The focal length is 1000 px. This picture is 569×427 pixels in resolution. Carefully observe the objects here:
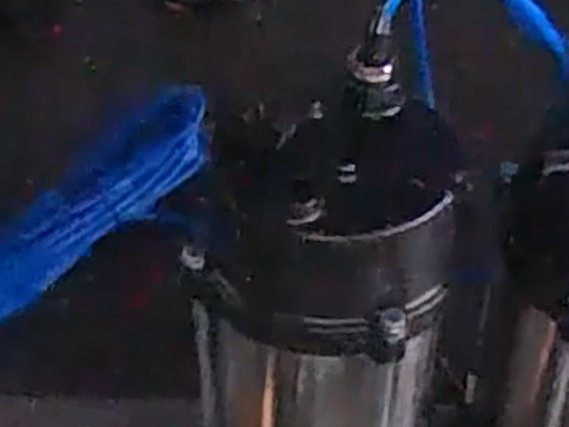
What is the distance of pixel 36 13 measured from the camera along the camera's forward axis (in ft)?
3.435

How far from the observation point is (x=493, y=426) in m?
0.583

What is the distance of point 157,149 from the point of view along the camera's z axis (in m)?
0.743

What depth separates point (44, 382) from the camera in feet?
2.131

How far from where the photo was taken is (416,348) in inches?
18.39
